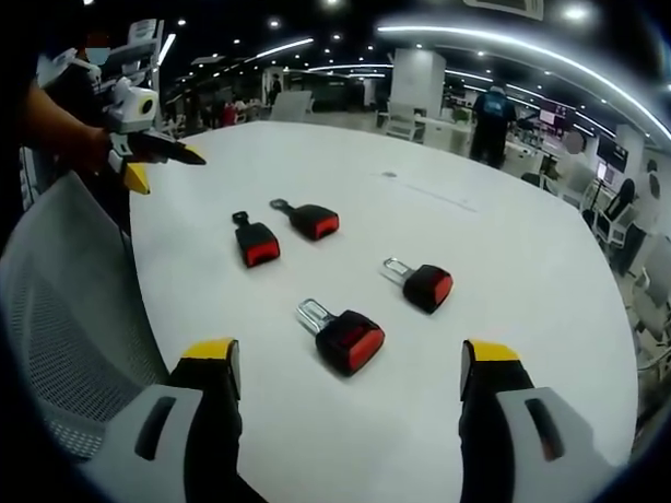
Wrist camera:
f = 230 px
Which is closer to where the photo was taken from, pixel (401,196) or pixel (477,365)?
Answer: Pixel (477,365)
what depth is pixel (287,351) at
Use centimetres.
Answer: About 20.0 cm
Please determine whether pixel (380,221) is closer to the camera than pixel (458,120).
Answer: Yes
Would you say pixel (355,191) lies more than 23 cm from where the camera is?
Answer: Yes
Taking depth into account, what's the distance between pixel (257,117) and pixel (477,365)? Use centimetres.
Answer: About 567.4 cm
